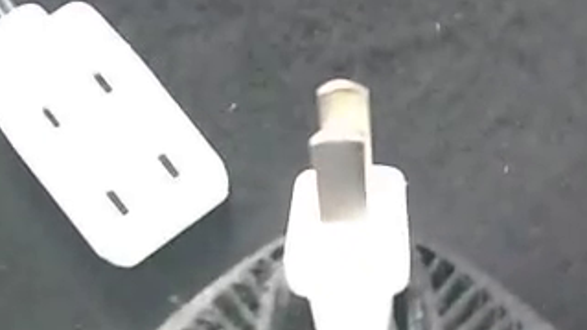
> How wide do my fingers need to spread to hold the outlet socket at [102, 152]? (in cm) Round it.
I'd say 3 cm.
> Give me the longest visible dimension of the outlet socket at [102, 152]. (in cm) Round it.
My estimate is 6 cm.
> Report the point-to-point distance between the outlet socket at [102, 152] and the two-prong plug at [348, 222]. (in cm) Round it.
I'd say 8 cm.
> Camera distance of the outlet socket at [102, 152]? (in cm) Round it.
17 cm from the camera.
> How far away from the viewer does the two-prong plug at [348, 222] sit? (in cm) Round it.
The two-prong plug at [348, 222] sits about 11 cm away.
